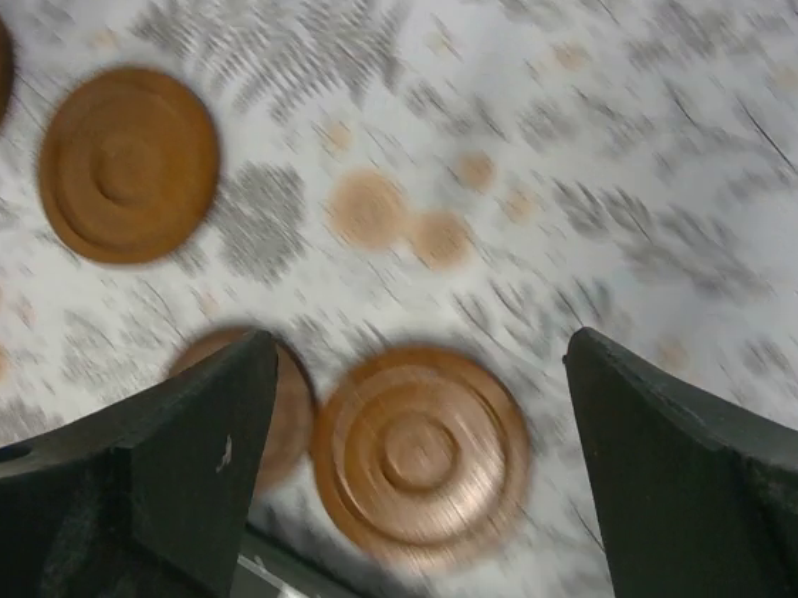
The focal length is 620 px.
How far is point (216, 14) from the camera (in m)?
0.330
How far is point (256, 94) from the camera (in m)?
0.325
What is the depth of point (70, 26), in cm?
34.8
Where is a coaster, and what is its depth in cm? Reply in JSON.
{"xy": [128, 158], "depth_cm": 33.1}
